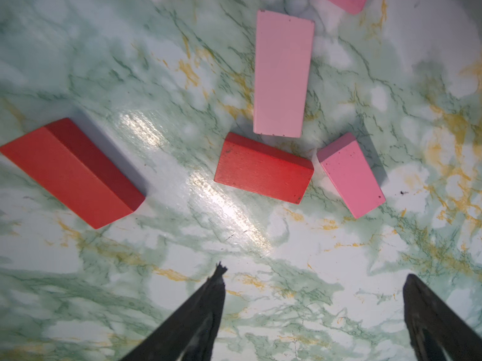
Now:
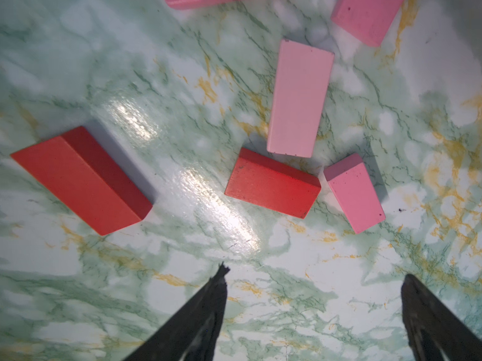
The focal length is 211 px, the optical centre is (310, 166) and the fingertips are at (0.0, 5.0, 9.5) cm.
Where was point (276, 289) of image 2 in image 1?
[278, 282]
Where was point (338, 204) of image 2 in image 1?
[334, 188]
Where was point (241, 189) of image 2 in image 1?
[230, 175]
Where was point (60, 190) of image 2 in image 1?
[50, 183]
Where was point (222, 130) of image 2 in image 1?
[208, 115]
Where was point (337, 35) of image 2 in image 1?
[318, 4]
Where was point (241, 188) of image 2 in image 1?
[230, 173]
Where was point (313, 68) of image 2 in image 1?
[293, 40]
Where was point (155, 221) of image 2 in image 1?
[150, 214]
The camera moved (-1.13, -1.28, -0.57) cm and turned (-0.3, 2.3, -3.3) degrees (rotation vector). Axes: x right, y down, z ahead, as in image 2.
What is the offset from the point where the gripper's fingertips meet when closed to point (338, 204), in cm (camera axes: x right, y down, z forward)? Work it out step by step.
In image 1: (334, 188)
Lens distortion: small, but non-square pixels can throw off triangulation
Depth: about 18.0 cm
Right of the camera: about 2.4 cm
Down from the camera: about 3.0 cm
From the fingertips = (right, down, depth) - fingertips = (2.4, 3.0, 18.0) - (0.0, 5.0, 9.5) = (2.4, -2.0, 8.5) cm
Would closing now pinch that exact spot? no
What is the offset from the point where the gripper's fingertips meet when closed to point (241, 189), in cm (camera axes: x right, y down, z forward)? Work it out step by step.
In image 1: (230, 175)
Lens distortion: small
Without the rotation = (230, 175) rotated by (0.3, -2.3, 3.3) degrees = (220, 169)
Shift in x = 220 - 241 = -21 px
Pixels from centre = 220 - 310 = -90 px
Depth = (focal length * move right - pixels from centre * move ahead) / shift = (211 * (-1.13) - (-90) * (-0.57)) / (-21) = (-238.43 - 51.3) / (-21) = -289.73 / (-21) = 13.8 cm
Right of the camera = (x - centre x) * depth / focal length = (241 - 310) * 13.8 / 211 = -4.5 cm
Down from the camera = (y - centre y) * depth / focal length = (189 - 166) * 13.8 / 211 = 1.5 cm
From the fingertips = (right, down, depth) - fingertips = (-4.5, 1.5, 13.8) - (0.0, 5.0, 9.5) = (-4.5, -3.5, 4.3) cm
Would closing now pinch that exact spot? no
